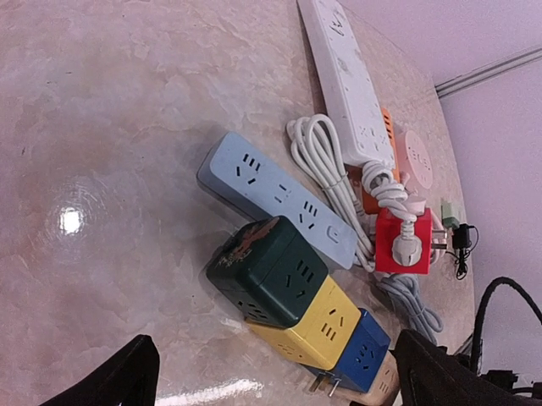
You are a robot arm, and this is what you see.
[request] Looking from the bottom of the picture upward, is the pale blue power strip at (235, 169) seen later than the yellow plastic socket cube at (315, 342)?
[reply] yes
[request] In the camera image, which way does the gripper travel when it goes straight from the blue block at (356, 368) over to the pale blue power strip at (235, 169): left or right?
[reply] left
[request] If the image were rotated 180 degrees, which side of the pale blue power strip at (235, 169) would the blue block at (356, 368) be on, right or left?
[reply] left
